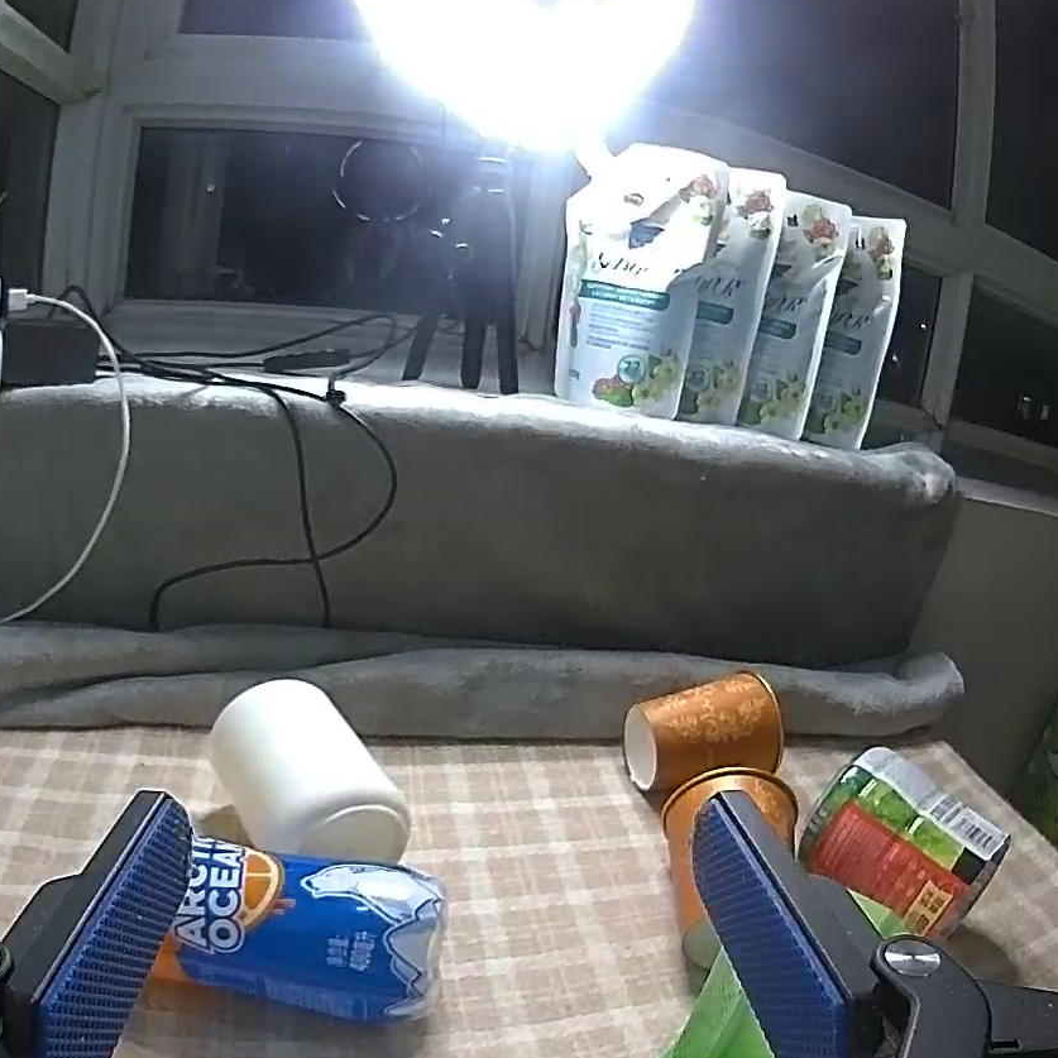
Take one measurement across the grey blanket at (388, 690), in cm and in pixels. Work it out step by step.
Actual span ≈ 6.5 cm
Endpoints: (387, 736), (390, 634)
Span in pixels = √((390 - 387)² + (736 - 634)²) = 102 px
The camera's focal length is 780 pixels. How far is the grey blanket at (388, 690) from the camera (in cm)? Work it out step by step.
Distance = focal length × actual span / span in pixels = 780 × 6.5 / 102 = 49.7 cm
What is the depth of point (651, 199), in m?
0.541
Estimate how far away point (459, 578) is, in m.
0.498
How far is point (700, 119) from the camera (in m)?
1.083
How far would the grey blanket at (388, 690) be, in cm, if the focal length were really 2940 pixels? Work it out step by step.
Distance = focal length × actual span / span in pixels = 2940 × 6.5 / 102 = 187.4 cm
